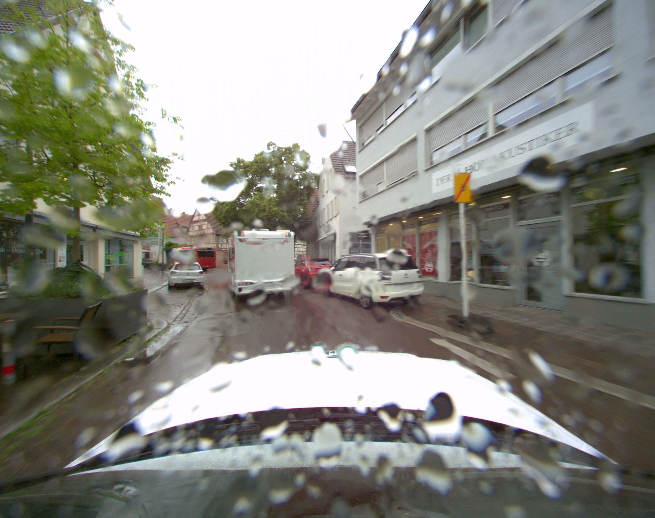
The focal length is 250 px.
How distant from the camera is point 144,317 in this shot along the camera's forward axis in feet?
17.8

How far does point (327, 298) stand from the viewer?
362 inches

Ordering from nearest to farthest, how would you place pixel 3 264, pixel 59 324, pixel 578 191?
pixel 59 324 → pixel 578 191 → pixel 3 264

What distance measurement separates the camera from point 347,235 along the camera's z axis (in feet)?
58.0

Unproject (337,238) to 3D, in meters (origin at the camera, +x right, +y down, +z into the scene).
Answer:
(0.38, -1.42, 18.16)

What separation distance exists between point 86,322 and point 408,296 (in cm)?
681

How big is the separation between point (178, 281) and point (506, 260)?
1411 cm

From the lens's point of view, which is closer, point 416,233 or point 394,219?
point 416,233

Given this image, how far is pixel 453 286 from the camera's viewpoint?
8631 mm

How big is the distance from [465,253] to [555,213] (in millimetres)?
3452

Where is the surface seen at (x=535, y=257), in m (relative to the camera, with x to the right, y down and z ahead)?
(5.33, 0.00, 6.44)

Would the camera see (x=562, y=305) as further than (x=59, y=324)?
Yes

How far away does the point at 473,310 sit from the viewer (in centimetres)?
640

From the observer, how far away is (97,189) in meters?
3.94

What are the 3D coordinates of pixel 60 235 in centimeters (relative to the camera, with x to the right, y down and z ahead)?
(-993, -78, 897)

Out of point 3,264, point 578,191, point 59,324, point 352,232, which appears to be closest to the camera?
point 59,324

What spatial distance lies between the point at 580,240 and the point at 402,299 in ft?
30.4

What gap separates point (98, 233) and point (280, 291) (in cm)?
910

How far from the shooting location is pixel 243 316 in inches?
333

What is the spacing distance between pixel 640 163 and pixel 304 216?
63.0 ft

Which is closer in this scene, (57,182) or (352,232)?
(57,182)

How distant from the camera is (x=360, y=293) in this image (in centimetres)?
749

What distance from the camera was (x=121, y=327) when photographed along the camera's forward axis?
4416 mm
